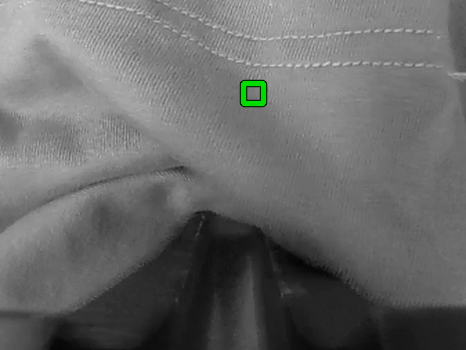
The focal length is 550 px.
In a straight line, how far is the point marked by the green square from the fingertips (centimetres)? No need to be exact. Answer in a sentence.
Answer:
The gap is 4 centimeters.
